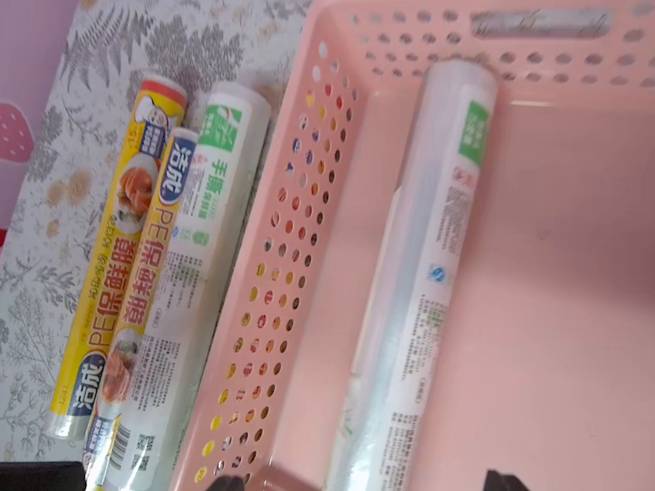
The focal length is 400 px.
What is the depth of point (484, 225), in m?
0.259
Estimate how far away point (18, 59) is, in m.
0.486
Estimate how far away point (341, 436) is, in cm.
23.0
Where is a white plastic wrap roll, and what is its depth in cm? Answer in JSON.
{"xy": [431, 205], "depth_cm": 22.6}
